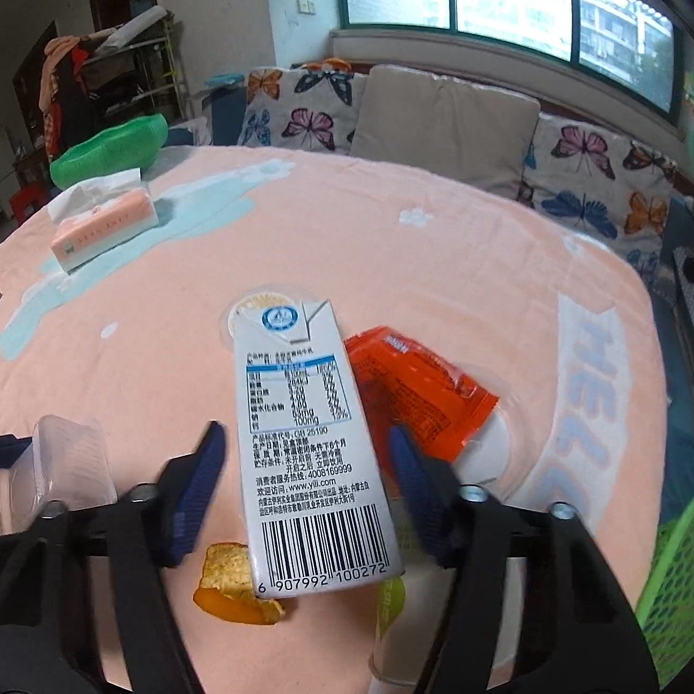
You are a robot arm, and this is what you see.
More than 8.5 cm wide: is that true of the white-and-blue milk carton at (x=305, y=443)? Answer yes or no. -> no
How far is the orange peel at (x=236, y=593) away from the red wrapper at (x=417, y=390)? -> approx. 14.5 cm
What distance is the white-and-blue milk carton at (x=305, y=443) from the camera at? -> approx. 9.4 cm
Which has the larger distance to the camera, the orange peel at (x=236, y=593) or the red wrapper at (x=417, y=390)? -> the red wrapper
